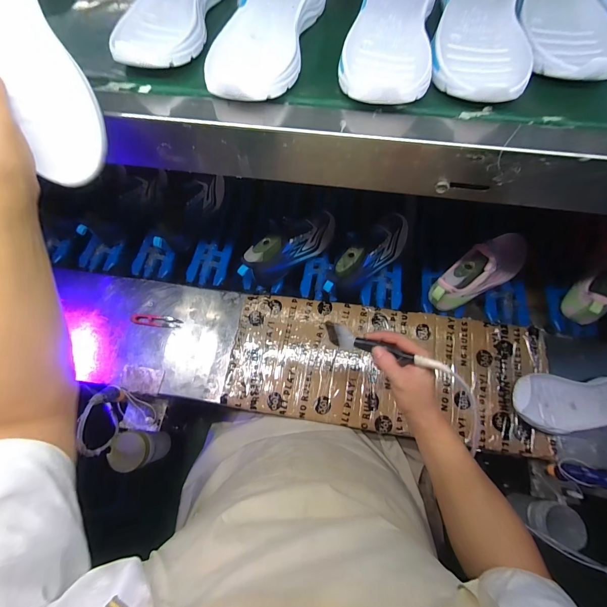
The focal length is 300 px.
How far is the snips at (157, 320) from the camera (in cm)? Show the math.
Opposite edges: (131, 318), (183, 324)
Actual size parallel to the image plane ~ 11.2 cm
Size in the image = sqrt((183 - 131)**2 + (324 - 318)**2) = 52 px
Distance = focal length * actual size / size in the image = 300 * 11.2 / 52 = 64.6 cm
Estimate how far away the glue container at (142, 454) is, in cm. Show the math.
Opposite edges: (106, 457), (170, 439)
Actual size parallel to the image plane ~ 14.4 cm
Size in the image = sqrt((170 - 106)**2 + (457 - 439)**2) = 66 px
Distance = focal length * actual size / size in the image = 300 * 14.4 / 66 = 65.5 cm
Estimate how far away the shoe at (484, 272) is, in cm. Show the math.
Opposite edges: (428, 296), (526, 245)
Actual size parallel to the image plane ~ 23.0 cm
Size in the image = sqrt((526 - 428)**2 + (296 - 245)**2) = 110 px
Distance = focal length * actual size / size in the image = 300 * 23.0 / 110 = 62.7 cm
